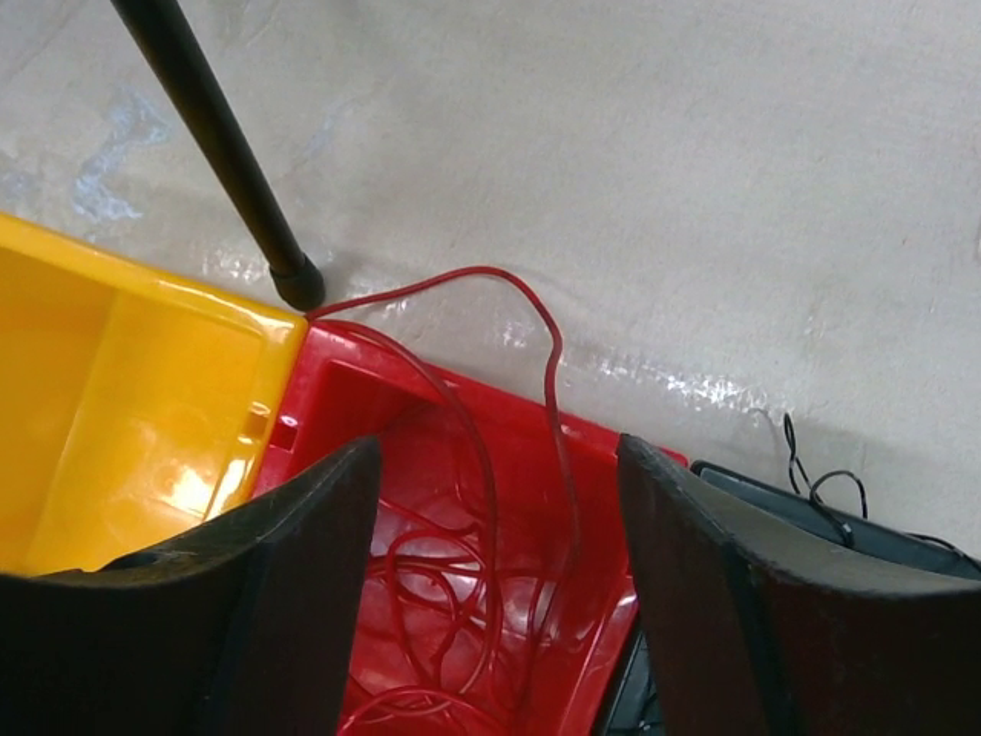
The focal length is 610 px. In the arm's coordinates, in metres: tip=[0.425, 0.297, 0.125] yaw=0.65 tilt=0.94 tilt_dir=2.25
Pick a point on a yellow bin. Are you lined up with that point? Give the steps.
Yellow bin: pixel (144, 376)
Spot straight below the gripper: (509, 435)
Gap right in the image ≈ -0.157 m
Gap up in the image ≈ 0.025 m
Image right, in the arm's axes = (cos(yaw), sin(yaw)) = (cos(0.65), sin(0.65)) = (0.796, 0.605)
Image up, in the arm's axes = (-sin(yaw), cos(yaw)) = (-0.605, 0.796)
Move = gap right · image right + gap up · image up = -0.157 · (0.796, 0.605) + 0.025 · (-0.605, 0.796) = (-0.140, -0.075) m
New position = tip + move = (0.425, 0.297) + (-0.140, -0.075) = (0.285, 0.222) m
Length of the move = √((-0.140)² + (-0.075)²) = 0.159 m
Lined up (within 0.02 m)? 0.159 ≥ 0.02, so no
